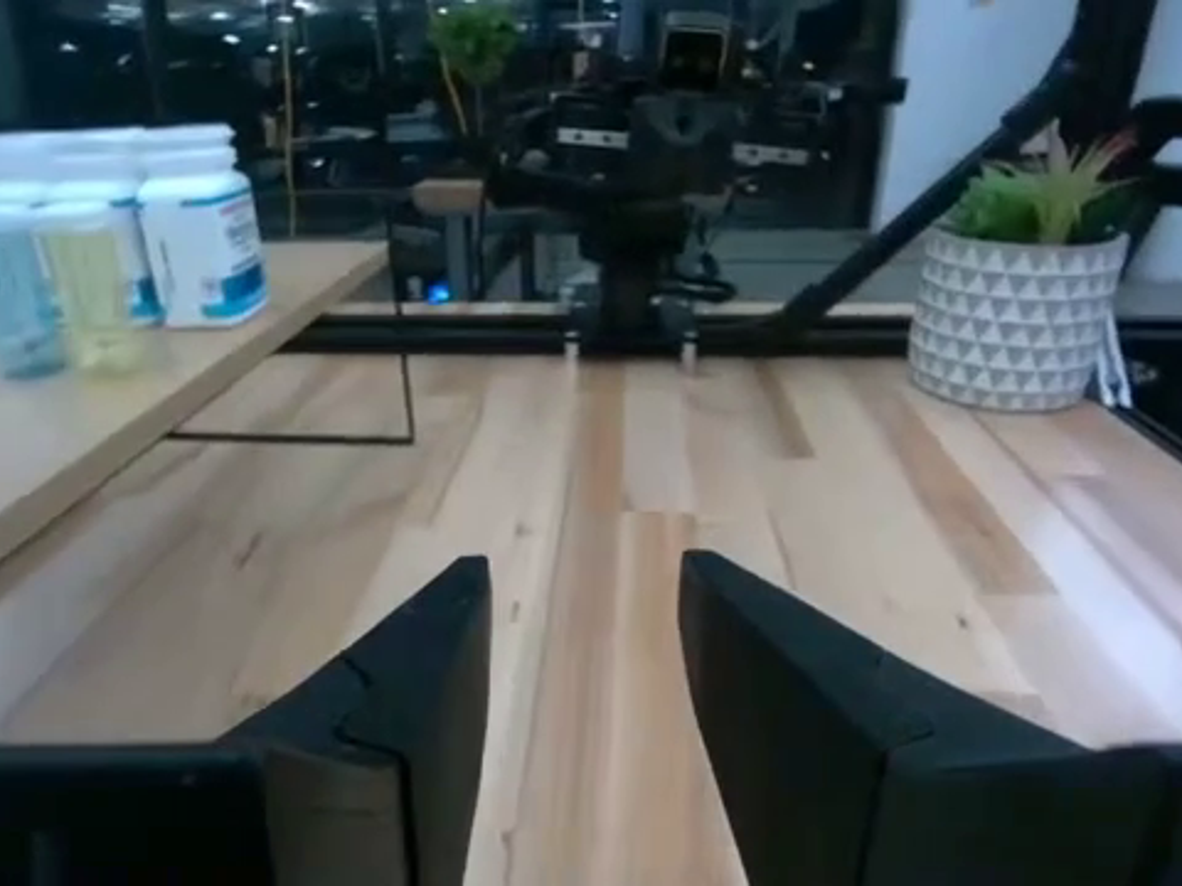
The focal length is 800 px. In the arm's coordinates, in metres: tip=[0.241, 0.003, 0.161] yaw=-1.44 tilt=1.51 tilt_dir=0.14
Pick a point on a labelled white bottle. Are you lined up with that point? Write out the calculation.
Labelled white bottle: pixel (99, 175)
Spot straight below the gripper: below the image
Offset right in the image ≈ -0.189 m
Offset up in the image ≈ 0.267 m
Image right, in the arm's axes = (cos(yaw), sin(yaw)) = (cos(-1.44), sin(-1.44)) = (0.130, -0.991)
Image up, in the arm's axes = (-sin(yaw), cos(yaw)) = (0.991, 0.130)
Move = offset right × image right + offset up × image up = -0.189 × (0.130, -0.991) + 0.267 × (0.991, 0.130) = (0.240, 0.222) m
Target = tip + move = (0.241, 0.003) + (0.240, 0.222) = (0.481, 0.225) m
Length of the move = √(0.240² + 0.222²) = 0.327 m
Lined up (within 0.02 m)? 0.327 ≥ 0.02, so no
